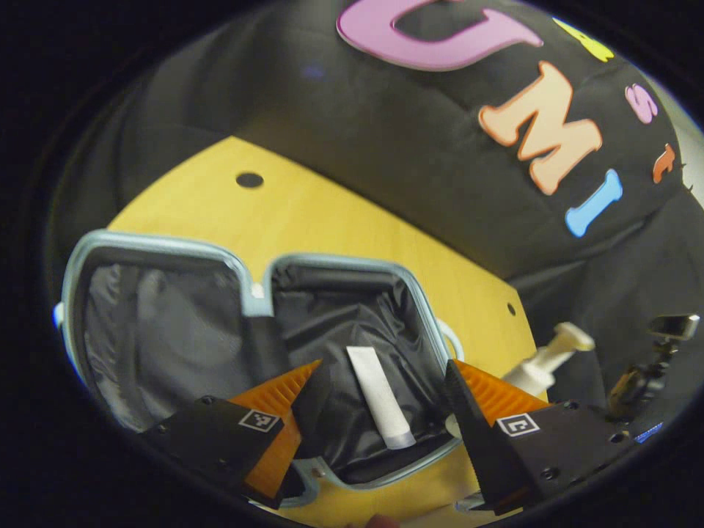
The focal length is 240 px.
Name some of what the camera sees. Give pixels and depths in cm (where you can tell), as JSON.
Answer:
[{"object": "pale-blue-rimmed suitcase", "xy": [242, 273], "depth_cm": 22.3}, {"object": "pump bottle", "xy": [547, 359]}, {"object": "white tube", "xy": [380, 400], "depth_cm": 23.1}]

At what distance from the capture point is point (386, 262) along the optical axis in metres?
0.346

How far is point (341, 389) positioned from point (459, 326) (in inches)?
13.09

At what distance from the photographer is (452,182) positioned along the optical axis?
1.465 ft

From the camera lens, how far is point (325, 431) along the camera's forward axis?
0.197 m

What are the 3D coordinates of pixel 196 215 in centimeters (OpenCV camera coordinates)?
(-24.5, -8.2, 29.8)

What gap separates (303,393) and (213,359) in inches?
5.21

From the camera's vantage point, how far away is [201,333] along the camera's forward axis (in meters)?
0.181

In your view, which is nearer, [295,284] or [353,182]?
[295,284]

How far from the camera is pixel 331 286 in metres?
0.314

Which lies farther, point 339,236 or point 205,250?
point 339,236

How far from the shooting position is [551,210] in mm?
440

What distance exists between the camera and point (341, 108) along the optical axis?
344mm

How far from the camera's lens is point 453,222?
1.759 feet

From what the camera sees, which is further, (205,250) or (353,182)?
(353,182)

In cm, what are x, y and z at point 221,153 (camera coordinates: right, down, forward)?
(-29.4, -26.3, 39.5)

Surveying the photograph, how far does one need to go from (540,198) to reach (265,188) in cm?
63.2

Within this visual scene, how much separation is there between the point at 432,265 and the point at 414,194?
197mm
